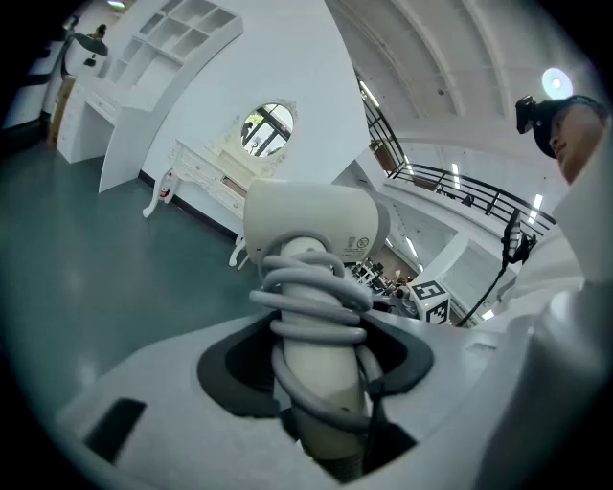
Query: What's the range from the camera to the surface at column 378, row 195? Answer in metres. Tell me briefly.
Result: 3.86 metres or so.
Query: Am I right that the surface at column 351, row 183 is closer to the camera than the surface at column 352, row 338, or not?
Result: No
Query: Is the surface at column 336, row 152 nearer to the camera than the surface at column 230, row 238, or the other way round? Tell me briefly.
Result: The surface at column 336, row 152 is nearer.
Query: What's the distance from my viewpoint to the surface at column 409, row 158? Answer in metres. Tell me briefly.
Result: Roughly 3.25 metres from the viewpoint.
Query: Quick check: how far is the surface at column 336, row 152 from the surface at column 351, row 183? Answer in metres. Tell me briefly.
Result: About 3.05 metres.
